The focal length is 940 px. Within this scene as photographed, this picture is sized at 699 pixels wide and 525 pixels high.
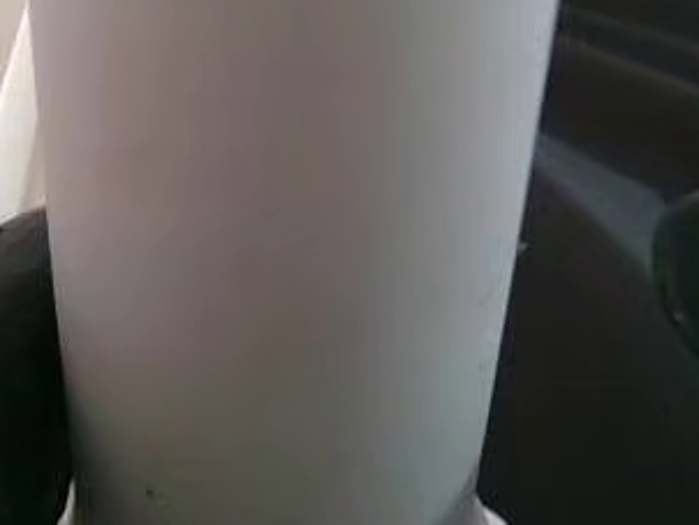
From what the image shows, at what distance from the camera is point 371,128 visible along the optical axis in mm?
55

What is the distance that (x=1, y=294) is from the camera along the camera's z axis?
7.5 cm

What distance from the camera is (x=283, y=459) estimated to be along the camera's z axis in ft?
0.220

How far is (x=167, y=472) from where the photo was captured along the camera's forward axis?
7.0cm

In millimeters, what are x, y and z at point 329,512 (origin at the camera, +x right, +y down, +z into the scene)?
(-1, 18, 70)

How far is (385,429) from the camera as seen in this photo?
67 mm

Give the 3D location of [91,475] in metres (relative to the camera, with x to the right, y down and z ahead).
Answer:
(-0.020, 0.016, 0.075)

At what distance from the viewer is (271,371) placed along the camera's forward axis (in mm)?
63

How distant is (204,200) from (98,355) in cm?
1.8

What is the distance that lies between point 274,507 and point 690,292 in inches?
1.79

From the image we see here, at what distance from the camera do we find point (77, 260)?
0.067m

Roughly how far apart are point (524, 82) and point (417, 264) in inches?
0.55

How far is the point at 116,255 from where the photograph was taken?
0.063 m

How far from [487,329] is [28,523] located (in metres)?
0.037

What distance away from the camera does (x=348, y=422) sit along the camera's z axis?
0.066 meters

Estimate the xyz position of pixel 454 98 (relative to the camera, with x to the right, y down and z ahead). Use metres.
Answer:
(0.006, -0.010, 0.056)

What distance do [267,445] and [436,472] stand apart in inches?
0.53
